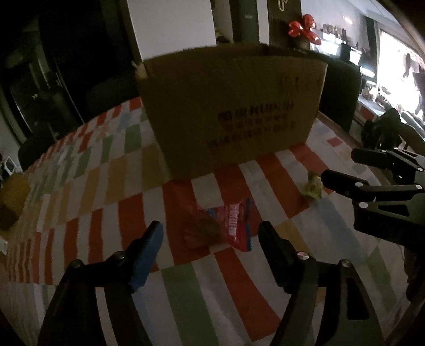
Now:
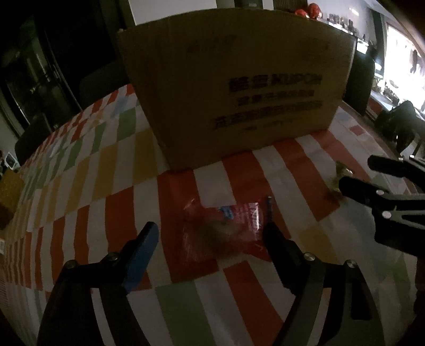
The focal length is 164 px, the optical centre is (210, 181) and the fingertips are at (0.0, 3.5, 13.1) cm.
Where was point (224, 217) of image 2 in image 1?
[209, 216]
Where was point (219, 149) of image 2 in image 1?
[212, 164]
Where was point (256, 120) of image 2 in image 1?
[241, 141]
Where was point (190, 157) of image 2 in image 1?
[189, 169]
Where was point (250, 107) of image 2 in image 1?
[235, 132]
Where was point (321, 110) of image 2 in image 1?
[295, 129]
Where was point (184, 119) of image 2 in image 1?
[186, 142]
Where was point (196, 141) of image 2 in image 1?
[194, 158]
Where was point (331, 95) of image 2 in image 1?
[303, 117]
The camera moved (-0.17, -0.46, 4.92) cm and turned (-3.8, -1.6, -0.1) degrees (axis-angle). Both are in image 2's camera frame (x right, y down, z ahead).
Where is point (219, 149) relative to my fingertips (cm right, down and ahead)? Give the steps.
In image 1: (212, 164)
Lens distortion: small
With the camera's turn undone = (212, 164) rotated by (3.8, 1.6, 0.1) degrees = (217, 153)
Disparity in y = 153 - 149 = 4 px, too small to triangulate
Estimated depth ≈ 16.6 cm
Right of the camera = (x - centre x) · depth / focal length = (219 - 210) · 16.6 / 164 = 0.9 cm
Down from the camera = (y - centre y) · depth / focal length = (149 - 181) · 16.6 / 164 = -3.2 cm
Offset = (right, down, depth) - fingertips = (0.9, -3.2, 16.6) - (0.0, 3.5, 13.1) = (0.9, -6.7, 3.5) cm
Would the fingertips close on that exact spot? no
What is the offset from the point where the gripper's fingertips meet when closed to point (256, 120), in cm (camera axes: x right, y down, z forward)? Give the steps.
In image 1: (241, 141)
Lens distortion: too large to triangulate
Estimated depth ≈ 14.6 cm
Right of the camera ≈ 4.5 cm
Down from the camera ≈ -5.8 cm
Offset = (right, down, depth) - fingertips = (4.5, -5.8, 14.6) - (0.0, 3.5, 13.1) = (4.5, -9.3, 1.5) cm
Would the fingertips close on that exact spot? no
